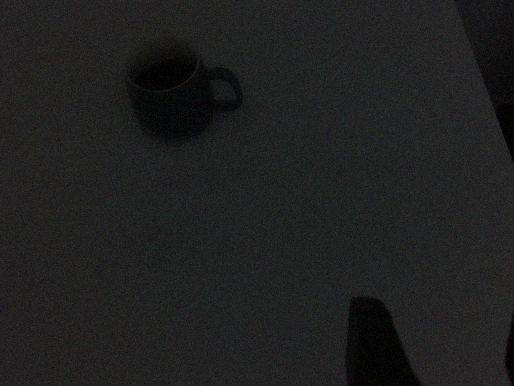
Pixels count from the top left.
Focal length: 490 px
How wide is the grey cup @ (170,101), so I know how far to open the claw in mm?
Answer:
99
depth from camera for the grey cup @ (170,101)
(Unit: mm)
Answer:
516
